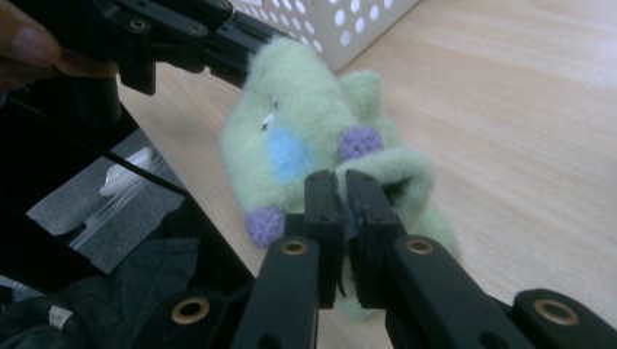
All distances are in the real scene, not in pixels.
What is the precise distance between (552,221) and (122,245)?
1303mm

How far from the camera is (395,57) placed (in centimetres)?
22.7

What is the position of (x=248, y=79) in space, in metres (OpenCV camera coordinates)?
(-0.026, -0.042, 0.140)

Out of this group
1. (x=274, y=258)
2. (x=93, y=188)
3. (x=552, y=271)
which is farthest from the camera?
(x=93, y=188)

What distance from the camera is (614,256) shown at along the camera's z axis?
11.9cm

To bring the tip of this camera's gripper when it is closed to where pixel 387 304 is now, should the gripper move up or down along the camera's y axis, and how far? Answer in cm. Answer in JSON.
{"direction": "down", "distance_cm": 2.3}

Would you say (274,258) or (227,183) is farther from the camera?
(227,183)

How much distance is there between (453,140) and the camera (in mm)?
172

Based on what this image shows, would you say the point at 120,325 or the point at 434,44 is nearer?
the point at 434,44

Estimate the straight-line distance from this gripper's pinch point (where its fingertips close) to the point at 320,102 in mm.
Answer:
34

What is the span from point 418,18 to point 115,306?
0.350 metres

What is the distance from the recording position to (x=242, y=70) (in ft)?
0.468

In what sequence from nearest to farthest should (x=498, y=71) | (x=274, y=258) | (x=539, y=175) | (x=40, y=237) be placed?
(x=274, y=258) → (x=539, y=175) → (x=498, y=71) → (x=40, y=237)

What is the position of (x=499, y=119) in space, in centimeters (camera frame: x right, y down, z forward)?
(10.3, -2.9, 16.9)

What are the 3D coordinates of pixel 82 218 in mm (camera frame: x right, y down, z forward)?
(-952, 188, 1325)

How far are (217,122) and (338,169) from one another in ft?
0.617

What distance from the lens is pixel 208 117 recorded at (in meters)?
0.269

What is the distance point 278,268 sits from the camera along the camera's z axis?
0.059 metres

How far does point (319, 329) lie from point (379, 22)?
0.687 feet

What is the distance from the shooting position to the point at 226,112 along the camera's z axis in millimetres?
263

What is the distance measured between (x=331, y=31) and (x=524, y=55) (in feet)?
0.390

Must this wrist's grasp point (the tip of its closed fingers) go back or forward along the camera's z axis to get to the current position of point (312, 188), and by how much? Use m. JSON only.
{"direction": "back", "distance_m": 0.027}

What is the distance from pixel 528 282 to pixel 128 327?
0.284 metres

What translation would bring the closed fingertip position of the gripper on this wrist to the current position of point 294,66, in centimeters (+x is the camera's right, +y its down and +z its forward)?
(-1.4, -5.1, 1.7)

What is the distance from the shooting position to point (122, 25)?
0.128 m

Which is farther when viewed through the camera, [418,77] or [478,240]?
[418,77]

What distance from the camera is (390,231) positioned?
0.225 feet
